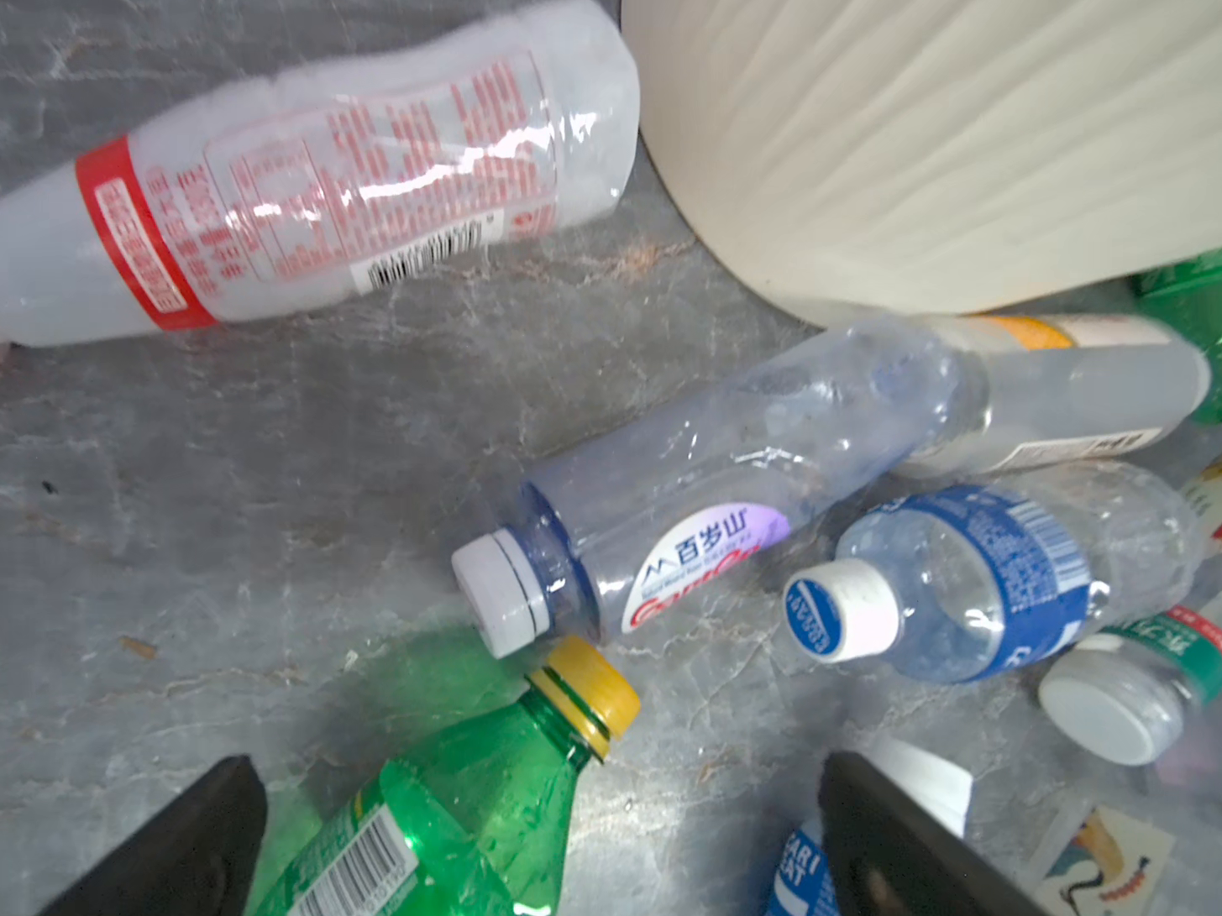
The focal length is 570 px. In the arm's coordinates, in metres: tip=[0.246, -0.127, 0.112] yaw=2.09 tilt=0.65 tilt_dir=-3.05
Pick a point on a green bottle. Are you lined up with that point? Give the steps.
Green bottle: pixel (437, 844)
Spot straight below the gripper: (433, 667)
Gap right in the image ≈ -0.006 m
Gap up in the image ≈ -0.029 m
Image right, in the arm's axes = (cos(yaw), sin(yaw)) = (cos(2.09), sin(2.09)) = (-0.496, 0.868)
Image up, in the arm's axes = (-sin(yaw), cos(yaw)) = (-0.868, -0.496)
Move = gap right * image right + gap up * image up = -0.006 * (-0.496, 0.868) + (-0.029) * (-0.868, -0.496) = (0.028, 0.009) m
Target = tip + move = (0.246, -0.127) + (0.028, 0.009) = (0.274, -0.118) m
Length of the move = sqrt(0.028^2 + 0.009^2) = 0.029 m
Lined up (within 0.02 m)? 0.029 >= 0.02, so no
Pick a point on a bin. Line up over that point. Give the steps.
Bin: pixel (978, 130)
Spot straight below the gripper: (433, 667)
Gap right in the image ≈ 0.114 m
Gap up in the image ≈ 0.131 m
Image right, in the arm's axes = (cos(yaw), sin(yaw)) = (cos(2.09), sin(2.09)) = (-0.496, 0.868)
Image up, in the arm's axes = (-sin(yaw), cos(yaw)) = (-0.868, -0.496)
Move = gap right * image right + gap up * image up = 0.114 * (-0.496, 0.868) + 0.131 * (-0.868, -0.496) = (-0.170, 0.034) m
Target = tip + move = (0.246, -0.127) + (-0.170, 0.034) = (0.076, -0.093) m
Length of the move = sqrt((-0.170)^2 + 0.034^2) = 0.173 m
Already lined up (within 0.02 m)? 0.173 >= 0.02, so no
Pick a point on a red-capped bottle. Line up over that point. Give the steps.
Red-capped bottle: pixel (281, 201)
Spot straight below the gripper: (433, 667)
Gap right in the image ≈ -0.046 m
Gap up in the image ≈ 0.117 m
Image right, in the arm's axes = (cos(yaw), sin(yaw)) = (cos(2.09), sin(2.09)) = (-0.496, 0.868)
Image up, in the arm's axes = (-sin(yaw), cos(yaw)) = (-0.868, -0.496)
Move = gap right * image right + gap up * image up = -0.046 * (-0.496, 0.868) + 0.117 * (-0.868, -0.496) = (-0.079, -0.098) m
Target = tip + move = (0.246, -0.127) + (-0.079, -0.098) = (0.167, -0.225) m
Length of the move = sqrt((-0.079)^2 + (-0.098)^2) = 0.126 m
Already lined up (within 0.02 m)? 0.126 >= 0.02, so no
